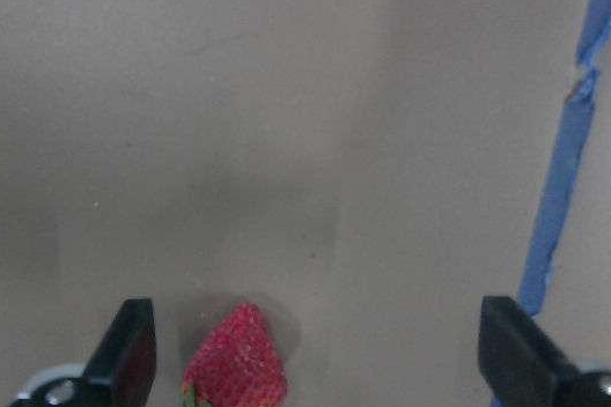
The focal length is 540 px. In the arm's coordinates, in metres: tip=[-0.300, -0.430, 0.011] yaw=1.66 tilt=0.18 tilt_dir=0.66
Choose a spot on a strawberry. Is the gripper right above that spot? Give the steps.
Strawberry: pixel (235, 384)
Going straight down, the gripper lands at: (309, 287)
Error right in the picture ≈ -0.025 m
Error up in the picture ≈ -0.016 m
Picture right, in the arm's axes = (cos(yaw), sin(yaw)) = (cos(1.66), sin(1.66)) = (-0.089, 0.996)
Picture up, in the arm's axes = (-sin(yaw), cos(yaw)) = (-0.996, -0.089)
Move = error right · picture right + error up · picture up = -0.025 · (-0.089, 0.996) + (-0.016) · (-0.996, -0.089) = (0.018, -0.023) m
New position = tip + move = (-0.300, -0.430) + (0.018, -0.023) = (-0.282, -0.453) m
Distance to move = √(0.018² + (-0.023)²) = 0.029 m
Lined up (within 0.02 m)? 0.029 ≥ 0.02, so no
